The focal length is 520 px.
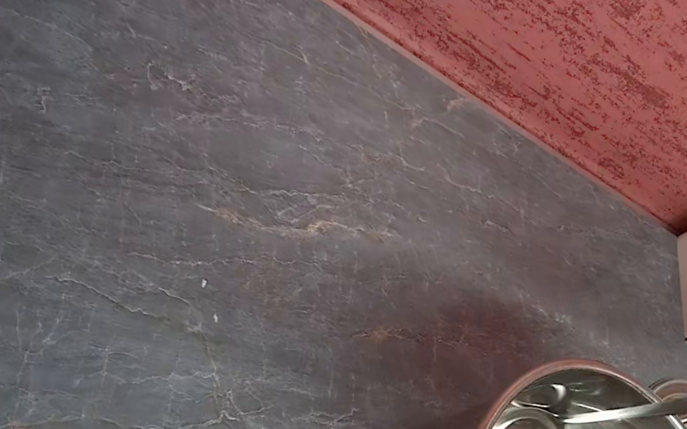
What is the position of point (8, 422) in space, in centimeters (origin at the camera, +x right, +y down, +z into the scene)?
(-20.7, 12.5, 35.1)

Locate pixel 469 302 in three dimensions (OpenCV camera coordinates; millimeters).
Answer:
(135, 89, 538)

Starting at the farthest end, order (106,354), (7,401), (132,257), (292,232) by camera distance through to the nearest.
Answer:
(292,232), (132,257), (106,354), (7,401)

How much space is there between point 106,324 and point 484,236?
1.263 feet

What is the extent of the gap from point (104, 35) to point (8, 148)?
0.133 m

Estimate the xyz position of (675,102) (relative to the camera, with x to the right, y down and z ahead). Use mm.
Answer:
(430, -136, 646)

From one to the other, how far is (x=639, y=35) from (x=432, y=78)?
0.247 metres

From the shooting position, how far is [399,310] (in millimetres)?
498

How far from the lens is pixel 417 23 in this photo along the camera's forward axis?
0.686m

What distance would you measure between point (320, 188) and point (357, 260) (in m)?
0.077

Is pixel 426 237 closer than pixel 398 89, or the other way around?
pixel 426 237

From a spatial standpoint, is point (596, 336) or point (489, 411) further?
point (596, 336)

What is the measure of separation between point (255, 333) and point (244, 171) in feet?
0.479

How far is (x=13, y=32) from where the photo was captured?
485 millimetres

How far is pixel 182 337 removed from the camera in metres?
0.415

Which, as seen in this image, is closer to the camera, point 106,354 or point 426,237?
point 106,354

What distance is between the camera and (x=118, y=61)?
51.1cm

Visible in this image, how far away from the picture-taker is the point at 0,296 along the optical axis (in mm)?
386

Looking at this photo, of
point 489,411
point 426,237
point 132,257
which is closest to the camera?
point 489,411

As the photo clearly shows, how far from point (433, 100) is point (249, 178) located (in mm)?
270

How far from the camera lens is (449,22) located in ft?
2.195

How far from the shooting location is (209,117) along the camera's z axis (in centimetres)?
52.1

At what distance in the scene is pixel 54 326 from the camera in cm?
38.8
